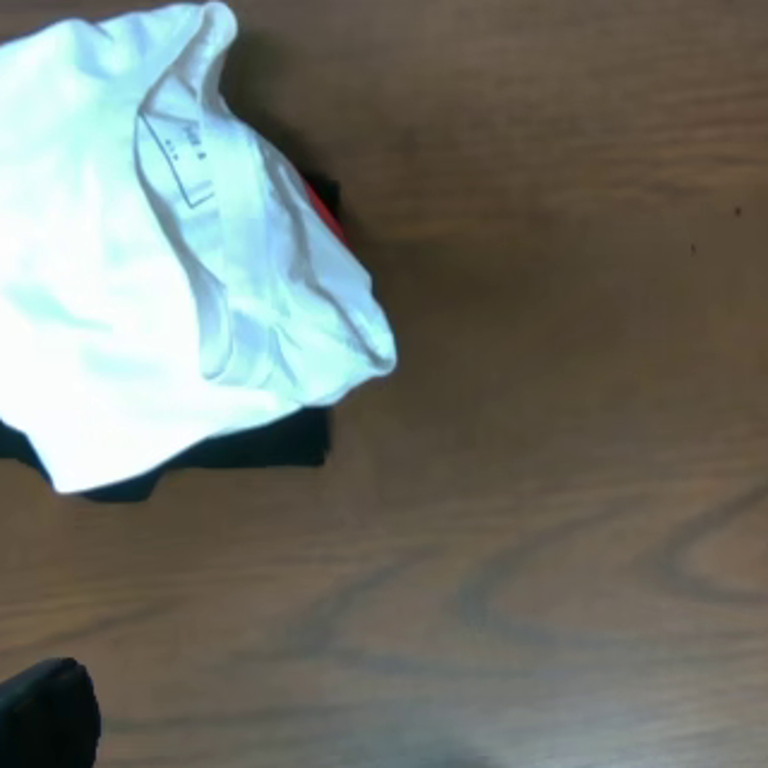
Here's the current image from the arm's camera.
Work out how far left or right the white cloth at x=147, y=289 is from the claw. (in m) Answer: 0.140 m to the left.
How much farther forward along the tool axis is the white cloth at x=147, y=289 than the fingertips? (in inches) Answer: 10.3 in.
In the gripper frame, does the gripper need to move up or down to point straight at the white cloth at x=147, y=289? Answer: Down.
